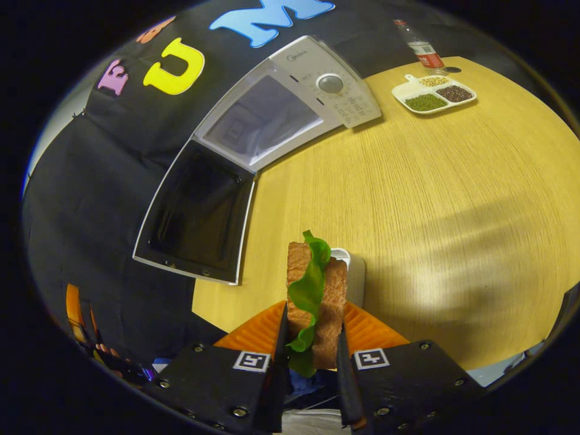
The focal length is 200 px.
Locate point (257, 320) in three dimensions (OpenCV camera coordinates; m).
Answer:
(-0.022, 0.072, 0.104)

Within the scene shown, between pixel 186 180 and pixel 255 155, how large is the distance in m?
0.221

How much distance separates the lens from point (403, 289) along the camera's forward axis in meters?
0.183

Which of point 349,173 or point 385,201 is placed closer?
point 385,201

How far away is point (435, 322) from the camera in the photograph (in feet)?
0.447

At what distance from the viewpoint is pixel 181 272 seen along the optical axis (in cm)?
31.7

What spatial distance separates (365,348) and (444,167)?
263mm

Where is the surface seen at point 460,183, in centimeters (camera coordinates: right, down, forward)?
(21.4, -5.2, 17.1)

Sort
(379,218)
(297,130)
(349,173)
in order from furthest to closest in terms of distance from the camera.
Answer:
1. (297,130)
2. (349,173)
3. (379,218)

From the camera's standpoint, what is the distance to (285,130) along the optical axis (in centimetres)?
45.0

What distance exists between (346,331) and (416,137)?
32.0 cm

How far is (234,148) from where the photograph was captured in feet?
1.644

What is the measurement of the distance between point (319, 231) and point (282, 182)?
0.636 ft

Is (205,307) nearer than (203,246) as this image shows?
No

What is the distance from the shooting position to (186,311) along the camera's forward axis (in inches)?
37.25

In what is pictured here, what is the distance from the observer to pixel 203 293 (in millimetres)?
551

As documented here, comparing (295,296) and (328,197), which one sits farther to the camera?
(328,197)

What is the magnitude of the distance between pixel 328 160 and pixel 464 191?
0.858 ft

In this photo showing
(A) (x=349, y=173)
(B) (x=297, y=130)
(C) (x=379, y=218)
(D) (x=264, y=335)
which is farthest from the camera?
(B) (x=297, y=130)

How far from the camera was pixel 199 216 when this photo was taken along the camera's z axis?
39.2cm

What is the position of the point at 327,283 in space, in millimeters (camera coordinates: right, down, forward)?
(24, 48, 116)

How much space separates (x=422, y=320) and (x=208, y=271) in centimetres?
37.6

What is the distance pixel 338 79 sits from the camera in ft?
0.751
